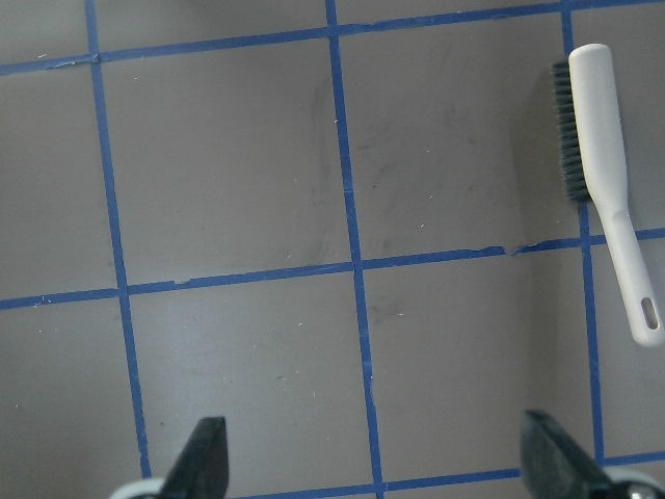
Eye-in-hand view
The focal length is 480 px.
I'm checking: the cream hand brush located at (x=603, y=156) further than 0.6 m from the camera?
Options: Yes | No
No
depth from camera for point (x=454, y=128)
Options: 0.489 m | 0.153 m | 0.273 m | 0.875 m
0.489 m
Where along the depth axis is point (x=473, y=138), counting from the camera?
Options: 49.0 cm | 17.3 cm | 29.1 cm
49.0 cm
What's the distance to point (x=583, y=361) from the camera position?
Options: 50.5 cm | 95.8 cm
50.5 cm
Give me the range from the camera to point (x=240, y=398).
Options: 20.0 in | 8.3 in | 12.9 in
20.0 in
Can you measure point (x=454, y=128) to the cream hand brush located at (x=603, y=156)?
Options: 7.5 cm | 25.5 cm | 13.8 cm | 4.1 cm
13.8 cm
